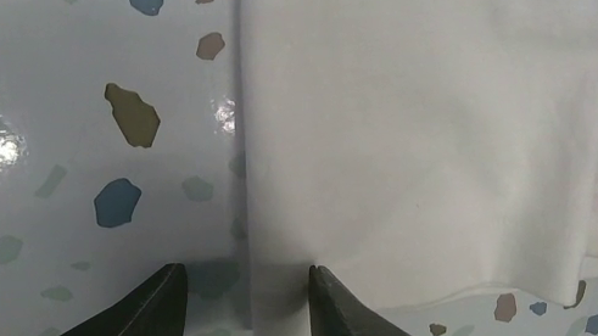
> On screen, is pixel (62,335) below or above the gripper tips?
Below
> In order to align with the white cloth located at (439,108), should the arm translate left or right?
Right
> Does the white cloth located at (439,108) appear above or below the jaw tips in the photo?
Above
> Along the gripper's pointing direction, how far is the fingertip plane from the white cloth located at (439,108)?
1.8 inches
